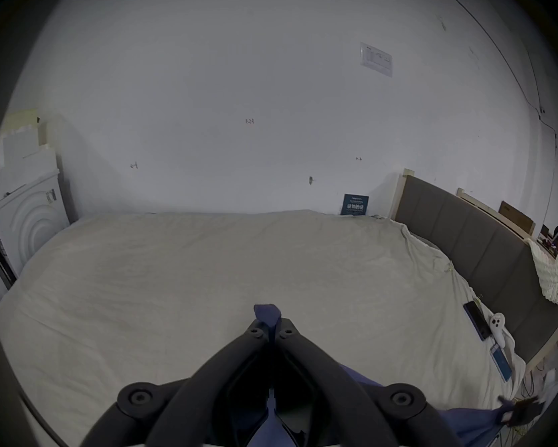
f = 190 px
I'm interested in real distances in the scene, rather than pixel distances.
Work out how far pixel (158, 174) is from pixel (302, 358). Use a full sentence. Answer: Measured in 3D, the distance from pixel (158, 174) to pixel (302, 358) is 42.5 inches.
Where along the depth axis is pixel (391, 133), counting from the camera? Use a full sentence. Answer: Seen from the camera, pixel (391, 133) lies at a depth of 36.5 inches.
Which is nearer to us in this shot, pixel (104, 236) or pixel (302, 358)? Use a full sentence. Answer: Measured from the camera, the closer of pixel (104, 236) and pixel (302, 358) is pixel (302, 358).
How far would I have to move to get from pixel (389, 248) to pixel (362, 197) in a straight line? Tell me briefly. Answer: The straight-line distance between pixel (389, 248) and pixel (362, 197) is 17.7 inches.
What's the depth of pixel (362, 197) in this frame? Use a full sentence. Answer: Seen from the camera, pixel (362, 197) lies at a depth of 42.9 inches.
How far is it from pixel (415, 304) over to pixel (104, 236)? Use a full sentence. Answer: The direct distance between pixel (415, 304) and pixel (104, 236) works out to 48.2 inches.
